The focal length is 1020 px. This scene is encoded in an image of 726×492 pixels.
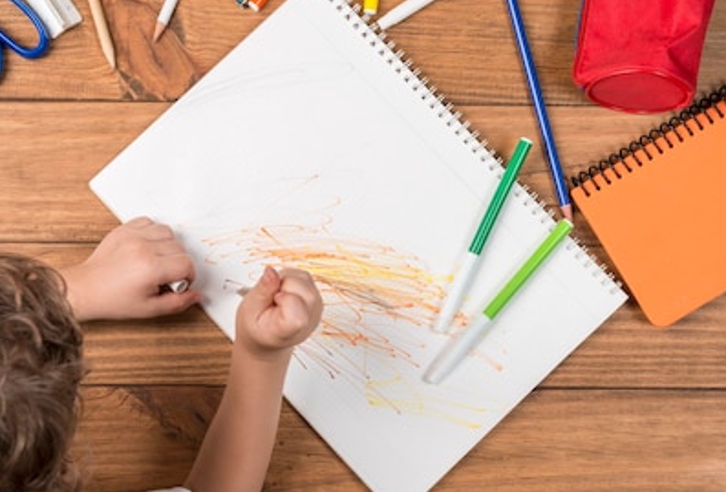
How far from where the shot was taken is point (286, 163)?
0.75 metres

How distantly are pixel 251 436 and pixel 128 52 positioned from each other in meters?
0.30

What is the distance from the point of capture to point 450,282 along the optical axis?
2.46ft

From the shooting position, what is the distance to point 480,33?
79 centimetres

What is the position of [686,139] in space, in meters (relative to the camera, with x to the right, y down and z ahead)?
(0.24, -0.08, 0.77)

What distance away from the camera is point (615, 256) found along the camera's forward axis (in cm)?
76

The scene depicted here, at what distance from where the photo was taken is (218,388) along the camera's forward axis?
0.75 m

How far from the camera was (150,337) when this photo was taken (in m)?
0.75

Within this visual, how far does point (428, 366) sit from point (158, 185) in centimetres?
24

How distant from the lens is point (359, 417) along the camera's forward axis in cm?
74

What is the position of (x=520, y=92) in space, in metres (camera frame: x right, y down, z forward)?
(0.12, -0.12, 0.78)

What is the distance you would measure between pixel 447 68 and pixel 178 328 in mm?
282

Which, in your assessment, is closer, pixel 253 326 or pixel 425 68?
pixel 253 326

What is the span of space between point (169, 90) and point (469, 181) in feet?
0.77

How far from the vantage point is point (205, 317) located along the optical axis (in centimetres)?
75

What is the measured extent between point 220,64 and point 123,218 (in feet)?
0.45

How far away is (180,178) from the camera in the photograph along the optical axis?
2.45 feet

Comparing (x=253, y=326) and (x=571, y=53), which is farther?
(x=571, y=53)

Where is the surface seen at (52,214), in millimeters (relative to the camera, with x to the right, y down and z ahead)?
(-232, -23, 748)

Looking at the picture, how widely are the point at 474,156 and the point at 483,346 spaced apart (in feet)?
0.46
